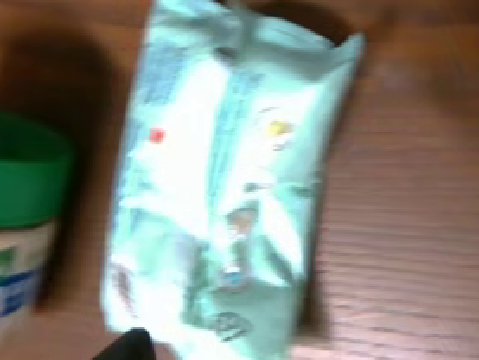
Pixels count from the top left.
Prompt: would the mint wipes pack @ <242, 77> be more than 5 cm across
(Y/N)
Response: Y

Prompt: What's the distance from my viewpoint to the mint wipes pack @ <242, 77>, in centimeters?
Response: 17.0 cm

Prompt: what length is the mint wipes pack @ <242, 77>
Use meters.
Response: 0.116 m

